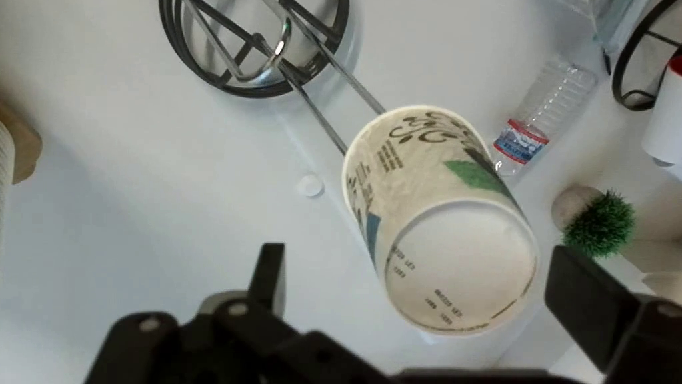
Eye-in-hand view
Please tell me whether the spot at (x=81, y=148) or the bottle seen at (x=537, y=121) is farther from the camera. Comparing the bottle seen at (x=537, y=121) and the spot at (x=81, y=148), the more distant object is the bottle seen at (x=537, y=121).
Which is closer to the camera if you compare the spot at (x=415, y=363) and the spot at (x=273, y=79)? Looking at the spot at (x=415, y=363) and the spot at (x=273, y=79), what sits nearer the lens is the spot at (x=273, y=79).
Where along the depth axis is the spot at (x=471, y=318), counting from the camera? From the lens, the spot at (x=471, y=318) is about 19.8 cm away.
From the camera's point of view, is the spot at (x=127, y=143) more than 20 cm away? Yep
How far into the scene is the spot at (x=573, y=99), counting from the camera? The z-distance from the camera to the spot at (x=573, y=99) is 61.9 cm.
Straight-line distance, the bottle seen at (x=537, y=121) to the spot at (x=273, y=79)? The direct distance between the bottle seen at (x=537, y=121) and the spot at (x=273, y=79) works out to 35.9 cm.
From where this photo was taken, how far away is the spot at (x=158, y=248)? The distance between the lens and the spot at (x=158, y=248) is 57.3 cm.
